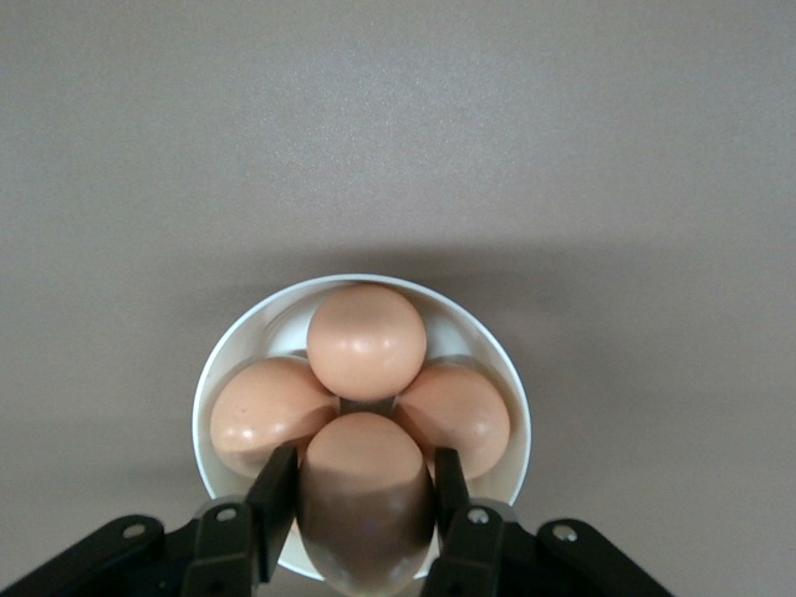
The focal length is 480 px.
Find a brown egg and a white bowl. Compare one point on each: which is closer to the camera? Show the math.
Brown egg: at (366, 336), depth ≈ 15.6 cm
White bowl: at (271, 328), depth ≈ 19.1 cm
Compare the depths: 15.6 < 19.1
Closer to the camera: brown egg
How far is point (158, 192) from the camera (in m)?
0.198
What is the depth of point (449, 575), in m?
0.089
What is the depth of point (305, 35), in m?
0.186
